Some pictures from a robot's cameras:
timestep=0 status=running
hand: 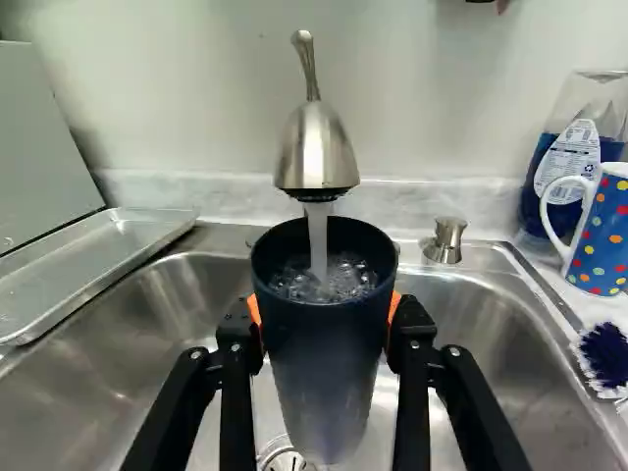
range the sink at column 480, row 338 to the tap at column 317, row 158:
347 mm
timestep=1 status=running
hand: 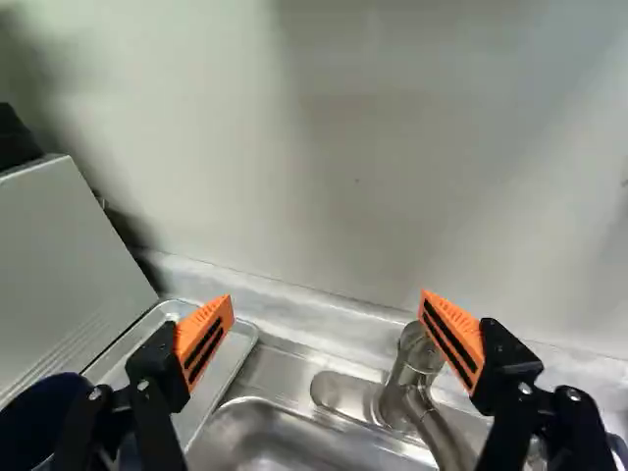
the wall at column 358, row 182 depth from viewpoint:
270 mm
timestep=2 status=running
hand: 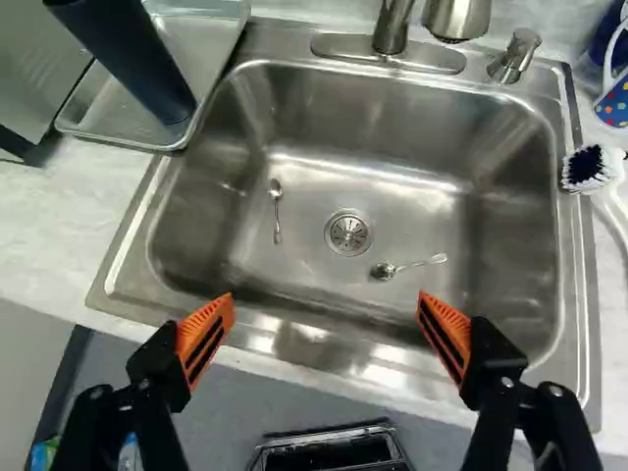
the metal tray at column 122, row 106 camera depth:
387 mm
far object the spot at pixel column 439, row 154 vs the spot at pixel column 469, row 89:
the spot at pixel column 439, row 154
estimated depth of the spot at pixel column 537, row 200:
353 mm
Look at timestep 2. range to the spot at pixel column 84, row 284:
307 mm
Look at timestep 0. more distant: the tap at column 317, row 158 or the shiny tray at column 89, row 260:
the shiny tray
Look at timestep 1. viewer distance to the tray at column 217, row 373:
384 mm
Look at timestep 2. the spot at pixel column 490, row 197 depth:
471 mm
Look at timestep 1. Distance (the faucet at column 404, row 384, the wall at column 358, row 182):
234 mm
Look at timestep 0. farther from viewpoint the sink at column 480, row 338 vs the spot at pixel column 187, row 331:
the spot at pixel column 187, row 331
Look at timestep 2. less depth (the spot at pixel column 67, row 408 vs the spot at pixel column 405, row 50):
the spot at pixel column 405, row 50
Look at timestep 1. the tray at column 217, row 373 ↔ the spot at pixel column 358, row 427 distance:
234 mm
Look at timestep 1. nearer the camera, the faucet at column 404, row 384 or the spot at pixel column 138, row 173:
the faucet at column 404, row 384
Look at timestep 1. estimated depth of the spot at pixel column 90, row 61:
288 mm
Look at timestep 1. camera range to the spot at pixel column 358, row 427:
327 mm
